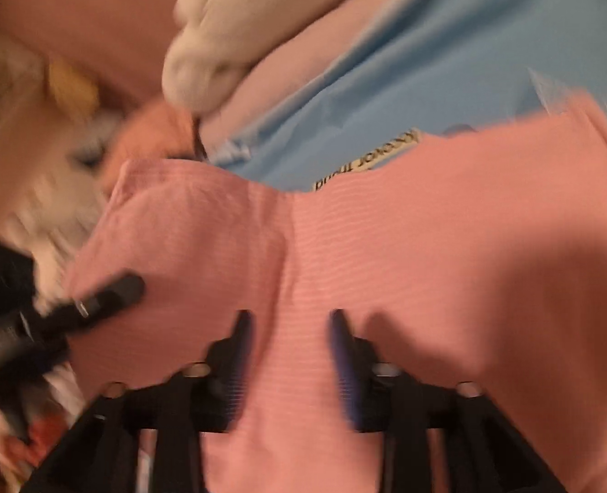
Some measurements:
Question: what is distance of the point at (x=382, y=40) to the camera
I need it in cm.
Answer: 20.1cm

Question: How far into the scene is the garment near (x=432, y=252), counting from the camera? I need it in cm.
Answer: 12.9cm

Question: Could you check which is nearer to the camera, the point at (x=425, y=254) or the point at (x=496, y=229)?
Answer: The point at (x=496, y=229)

Question: Less than 10cm between the lens and the point at (x=439, y=409)? Answer yes or no.
Answer: Yes

Question: what is distance of the point at (x=203, y=54) to the camera
I need it in cm.
Answer: 30.4cm

Question: What's the range from the camera to the point at (x=180, y=76)? I need it in cm.
Answer: 33.7cm

